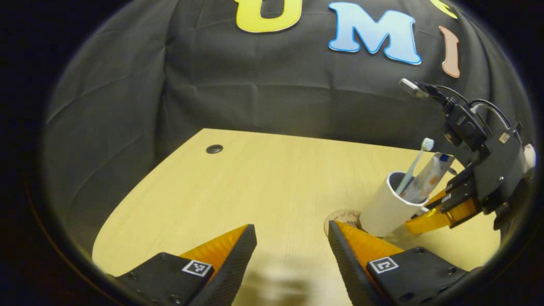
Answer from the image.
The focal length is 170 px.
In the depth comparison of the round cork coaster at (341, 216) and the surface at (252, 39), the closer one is the round cork coaster at (341, 216).
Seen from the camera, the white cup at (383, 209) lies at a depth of 19.7cm.
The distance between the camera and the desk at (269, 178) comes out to 40.3cm.
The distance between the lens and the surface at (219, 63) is 62.3cm.
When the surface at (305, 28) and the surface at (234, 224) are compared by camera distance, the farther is the surface at (305, 28).
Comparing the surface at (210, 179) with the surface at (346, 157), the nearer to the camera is the surface at (210, 179).
